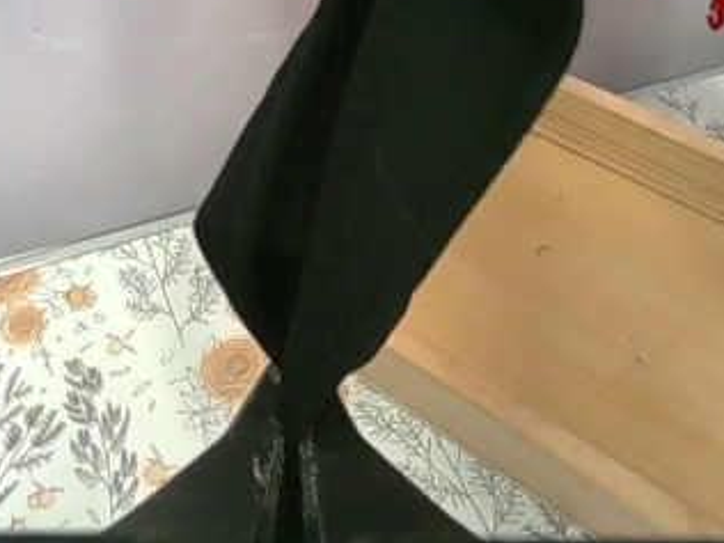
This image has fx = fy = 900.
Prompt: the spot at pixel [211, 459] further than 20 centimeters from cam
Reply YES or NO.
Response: NO

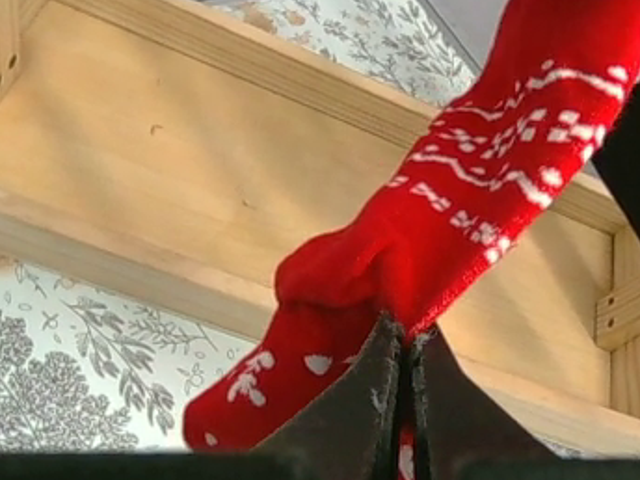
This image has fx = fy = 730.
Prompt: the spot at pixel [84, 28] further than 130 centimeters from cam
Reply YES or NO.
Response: NO

